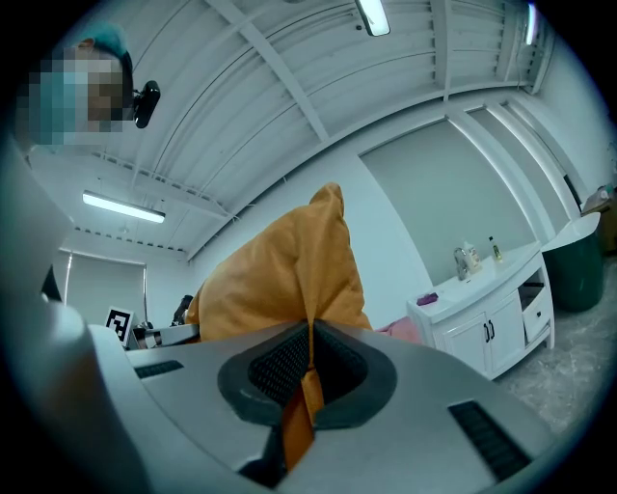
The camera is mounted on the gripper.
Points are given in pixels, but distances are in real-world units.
The direct distance between the spot at (230, 136) and the spot at (302, 154) works out to 2.9 feet.
The spot at (302, 154) sits 5.5 feet from the camera.
Relative to the camera, the spot at (196, 233) is deeper than the spot at (297, 150) by 2.4 feet.
The additional distance from the camera to the spot at (296, 134), beyond the spot at (230, 136), is 0.8 feet.
